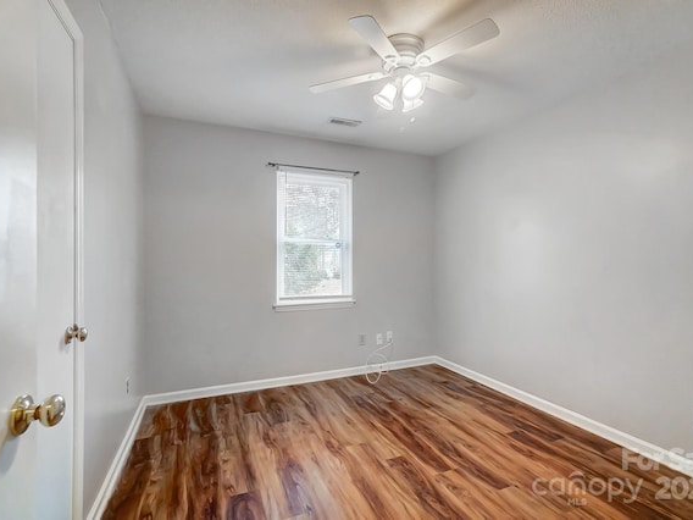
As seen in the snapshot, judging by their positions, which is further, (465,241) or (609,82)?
(465,241)

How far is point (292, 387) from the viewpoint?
3.30 metres

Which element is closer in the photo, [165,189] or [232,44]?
[232,44]

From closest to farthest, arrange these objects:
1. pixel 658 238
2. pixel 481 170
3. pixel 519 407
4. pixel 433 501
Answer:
1. pixel 433 501
2. pixel 658 238
3. pixel 519 407
4. pixel 481 170

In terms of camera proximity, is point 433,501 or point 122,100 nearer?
point 433,501

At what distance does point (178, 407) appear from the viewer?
9.54 feet

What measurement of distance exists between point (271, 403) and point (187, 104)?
2614 mm

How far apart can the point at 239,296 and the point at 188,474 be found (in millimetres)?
1541

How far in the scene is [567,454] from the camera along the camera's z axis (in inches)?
82.3

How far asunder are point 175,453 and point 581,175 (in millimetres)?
3477

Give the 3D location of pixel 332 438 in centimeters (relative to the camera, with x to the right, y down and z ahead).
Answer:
(-9, 126, 236)

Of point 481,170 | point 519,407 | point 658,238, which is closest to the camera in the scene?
point 658,238

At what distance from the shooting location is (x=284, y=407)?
2864 millimetres

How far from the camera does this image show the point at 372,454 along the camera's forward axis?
84.9 inches

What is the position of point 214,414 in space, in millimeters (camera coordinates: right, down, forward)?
(-1069, 1253, 2746)

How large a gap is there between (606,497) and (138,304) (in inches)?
129

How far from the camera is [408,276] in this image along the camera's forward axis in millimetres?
3957

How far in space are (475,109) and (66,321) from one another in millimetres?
3018

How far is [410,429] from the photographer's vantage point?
2.47 metres

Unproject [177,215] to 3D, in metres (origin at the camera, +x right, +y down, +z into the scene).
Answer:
(-1.51, -0.40, 3.05)

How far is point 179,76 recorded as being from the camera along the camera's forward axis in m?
2.36

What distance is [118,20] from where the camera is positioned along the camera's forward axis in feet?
5.98

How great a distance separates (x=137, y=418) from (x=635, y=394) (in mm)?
3533
